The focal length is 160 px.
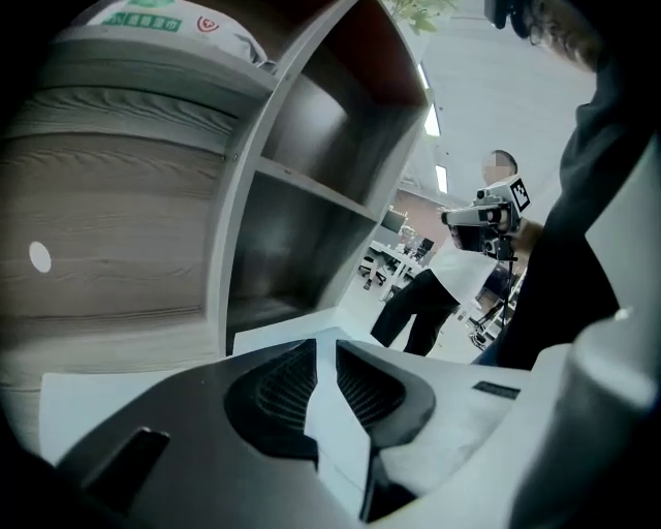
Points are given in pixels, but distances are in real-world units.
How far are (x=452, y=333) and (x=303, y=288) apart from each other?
10.594 ft

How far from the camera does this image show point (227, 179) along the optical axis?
12.9cm

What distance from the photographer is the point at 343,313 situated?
1.127 ft

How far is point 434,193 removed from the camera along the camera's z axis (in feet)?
13.510

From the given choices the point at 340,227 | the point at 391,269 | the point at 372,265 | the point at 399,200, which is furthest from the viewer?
the point at 399,200

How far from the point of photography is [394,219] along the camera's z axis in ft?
7.316

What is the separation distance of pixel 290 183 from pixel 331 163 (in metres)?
0.212

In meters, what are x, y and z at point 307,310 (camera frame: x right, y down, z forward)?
(-0.058, 0.120, 0.398)

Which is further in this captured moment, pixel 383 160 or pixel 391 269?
pixel 391 269

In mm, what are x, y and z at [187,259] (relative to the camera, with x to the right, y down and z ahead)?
(-231, -8, 202)

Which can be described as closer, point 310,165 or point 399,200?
point 310,165

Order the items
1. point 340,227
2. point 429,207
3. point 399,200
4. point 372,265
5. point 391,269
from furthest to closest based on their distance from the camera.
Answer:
point 399,200 → point 429,207 → point 391,269 → point 372,265 → point 340,227

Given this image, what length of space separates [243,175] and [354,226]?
0.843ft

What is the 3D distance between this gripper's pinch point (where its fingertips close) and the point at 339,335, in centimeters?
19.5

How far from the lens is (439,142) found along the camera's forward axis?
2017mm

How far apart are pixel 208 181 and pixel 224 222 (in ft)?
0.385

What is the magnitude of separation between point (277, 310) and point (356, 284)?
2.316m

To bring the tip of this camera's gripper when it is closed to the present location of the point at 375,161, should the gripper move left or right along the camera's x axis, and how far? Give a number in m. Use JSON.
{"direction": "right", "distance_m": 0.089}

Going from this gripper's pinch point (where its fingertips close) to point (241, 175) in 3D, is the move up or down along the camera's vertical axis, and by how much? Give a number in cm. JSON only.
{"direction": "up", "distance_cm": 12.5}

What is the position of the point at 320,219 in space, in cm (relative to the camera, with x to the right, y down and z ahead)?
(-2.1, -10.9, 36.4)

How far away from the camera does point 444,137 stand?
183.4 cm

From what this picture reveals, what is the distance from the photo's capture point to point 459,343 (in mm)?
2065

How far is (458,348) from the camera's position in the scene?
192.7 centimetres

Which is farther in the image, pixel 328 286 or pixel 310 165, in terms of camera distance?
pixel 328 286

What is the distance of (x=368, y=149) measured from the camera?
29.5 cm

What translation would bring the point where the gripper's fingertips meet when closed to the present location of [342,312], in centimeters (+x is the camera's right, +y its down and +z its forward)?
(2.1, 5.5, 23.6)

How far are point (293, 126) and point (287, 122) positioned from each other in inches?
0.52
